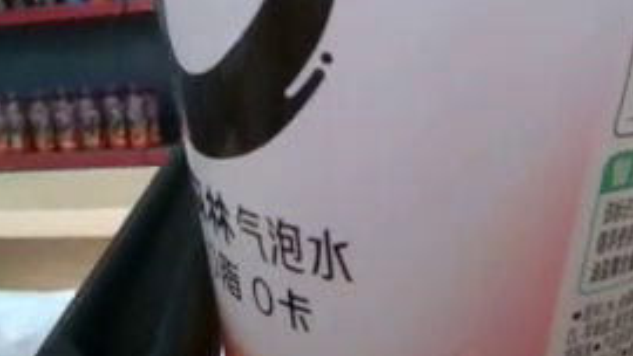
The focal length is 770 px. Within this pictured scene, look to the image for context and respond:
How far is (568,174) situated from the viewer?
0.066 meters

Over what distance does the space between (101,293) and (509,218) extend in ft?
0.157

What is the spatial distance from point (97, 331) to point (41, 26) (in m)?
2.270

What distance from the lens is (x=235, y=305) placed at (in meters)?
0.086

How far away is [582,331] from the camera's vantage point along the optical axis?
0.076m

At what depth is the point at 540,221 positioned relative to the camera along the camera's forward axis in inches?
2.68

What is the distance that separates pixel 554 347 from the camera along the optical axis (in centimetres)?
7.6

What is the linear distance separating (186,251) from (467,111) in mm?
46

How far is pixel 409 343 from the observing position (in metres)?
0.075

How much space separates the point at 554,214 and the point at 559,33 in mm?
17

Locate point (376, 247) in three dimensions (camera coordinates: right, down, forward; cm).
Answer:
(0.6, 0.6, 7.1)

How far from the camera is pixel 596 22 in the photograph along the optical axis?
0.195ft

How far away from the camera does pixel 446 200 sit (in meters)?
0.067

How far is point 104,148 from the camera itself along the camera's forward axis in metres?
2.089

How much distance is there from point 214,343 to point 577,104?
0.178 ft

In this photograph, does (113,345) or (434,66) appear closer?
(434,66)

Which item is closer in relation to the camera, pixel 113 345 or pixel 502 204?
pixel 502 204

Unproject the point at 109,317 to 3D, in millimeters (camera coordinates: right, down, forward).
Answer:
(-23, 16, 89)

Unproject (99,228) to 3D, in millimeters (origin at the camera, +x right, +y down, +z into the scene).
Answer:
(-138, 32, 506)
